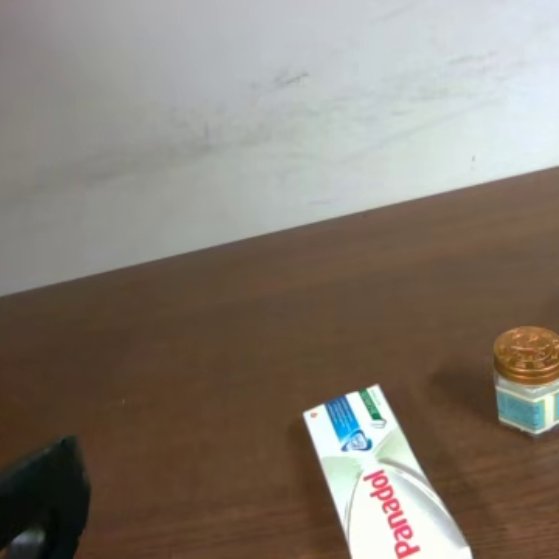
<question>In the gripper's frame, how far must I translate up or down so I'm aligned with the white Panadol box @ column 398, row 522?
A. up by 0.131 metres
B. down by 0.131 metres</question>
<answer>B.</answer>
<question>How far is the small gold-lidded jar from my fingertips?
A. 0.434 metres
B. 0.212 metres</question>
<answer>B.</answer>
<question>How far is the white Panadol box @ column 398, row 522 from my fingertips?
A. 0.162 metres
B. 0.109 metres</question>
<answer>A.</answer>
